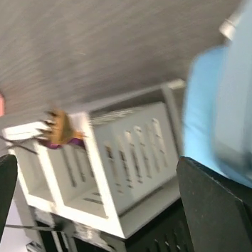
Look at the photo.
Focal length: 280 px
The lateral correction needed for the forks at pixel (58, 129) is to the left.
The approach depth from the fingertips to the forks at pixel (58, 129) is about 4 centimeters.
